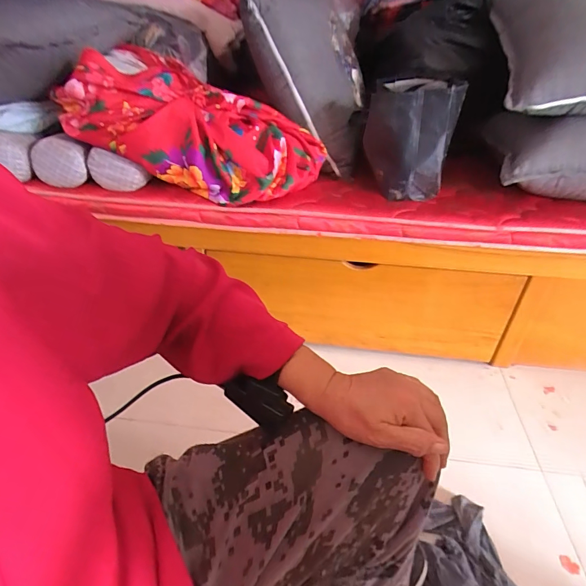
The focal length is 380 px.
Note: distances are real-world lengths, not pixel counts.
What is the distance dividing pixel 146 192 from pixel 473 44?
106.2 centimetres

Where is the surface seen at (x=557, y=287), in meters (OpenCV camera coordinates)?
(0.695, -0.016, 1.008)

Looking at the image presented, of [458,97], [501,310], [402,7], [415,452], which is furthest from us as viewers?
[402,7]

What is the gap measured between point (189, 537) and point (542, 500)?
0.854m

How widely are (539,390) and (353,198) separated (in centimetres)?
79.0

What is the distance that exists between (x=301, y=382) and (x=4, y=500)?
0.771 ft

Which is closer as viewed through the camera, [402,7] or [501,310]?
[501,310]

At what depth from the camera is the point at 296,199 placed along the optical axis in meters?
1.007

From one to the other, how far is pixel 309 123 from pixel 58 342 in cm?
99.7

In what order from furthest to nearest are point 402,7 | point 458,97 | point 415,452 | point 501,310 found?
point 402,7, point 501,310, point 458,97, point 415,452

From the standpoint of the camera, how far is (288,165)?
40.27 inches

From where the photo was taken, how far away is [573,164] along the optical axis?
0.945 metres

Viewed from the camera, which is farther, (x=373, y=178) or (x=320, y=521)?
(x=373, y=178)

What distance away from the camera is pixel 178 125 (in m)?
0.899

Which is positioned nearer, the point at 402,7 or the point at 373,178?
the point at 373,178

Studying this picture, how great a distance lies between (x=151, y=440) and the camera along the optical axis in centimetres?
100.3

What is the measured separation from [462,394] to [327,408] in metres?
0.881

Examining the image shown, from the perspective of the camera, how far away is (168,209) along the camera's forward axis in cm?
99.8

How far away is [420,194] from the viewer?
102.9 cm

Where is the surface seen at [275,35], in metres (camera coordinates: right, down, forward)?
(-0.041, -0.614, 0.914)

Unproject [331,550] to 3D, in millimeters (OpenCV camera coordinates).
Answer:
(38, 250, 373)

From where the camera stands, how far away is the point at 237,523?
373 millimetres

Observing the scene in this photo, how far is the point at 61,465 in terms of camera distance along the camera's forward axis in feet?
0.824
